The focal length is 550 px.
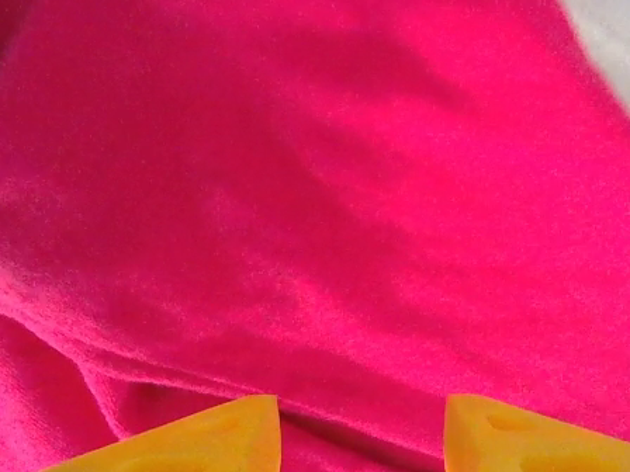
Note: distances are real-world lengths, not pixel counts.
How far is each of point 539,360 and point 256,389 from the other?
8.9 cm

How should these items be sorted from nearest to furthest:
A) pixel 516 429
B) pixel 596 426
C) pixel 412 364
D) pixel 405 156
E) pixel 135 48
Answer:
pixel 516 429
pixel 135 48
pixel 405 156
pixel 412 364
pixel 596 426

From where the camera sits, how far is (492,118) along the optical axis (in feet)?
0.443

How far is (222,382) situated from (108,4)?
9.1 cm

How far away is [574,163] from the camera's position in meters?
0.146

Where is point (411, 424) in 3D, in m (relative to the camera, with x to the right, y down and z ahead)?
(0.029, 0.057, 0.166)

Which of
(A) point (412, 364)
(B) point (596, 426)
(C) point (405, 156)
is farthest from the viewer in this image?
(B) point (596, 426)

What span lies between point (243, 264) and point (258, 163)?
0.082 ft

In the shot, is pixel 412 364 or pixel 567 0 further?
pixel 412 364

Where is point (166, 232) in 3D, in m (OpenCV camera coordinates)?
(-0.033, -0.001, 0.128)

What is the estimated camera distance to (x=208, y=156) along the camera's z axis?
0.123 m

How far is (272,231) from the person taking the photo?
0.133 meters

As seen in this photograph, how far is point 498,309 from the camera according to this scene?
15.8 centimetres

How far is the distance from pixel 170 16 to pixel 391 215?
0.068 metres

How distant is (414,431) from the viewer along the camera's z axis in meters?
0.167

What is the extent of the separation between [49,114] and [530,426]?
0.104m

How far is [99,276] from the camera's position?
124 millimetres

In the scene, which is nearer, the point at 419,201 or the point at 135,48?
the point at 135,48

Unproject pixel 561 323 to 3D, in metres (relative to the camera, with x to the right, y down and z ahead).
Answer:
(0.077, 0.027, 0.167)

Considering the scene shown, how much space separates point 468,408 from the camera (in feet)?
0.267

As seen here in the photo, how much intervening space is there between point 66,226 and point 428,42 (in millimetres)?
89

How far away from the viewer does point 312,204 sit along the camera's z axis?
13.3cm

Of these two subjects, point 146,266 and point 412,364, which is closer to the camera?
point 146,266
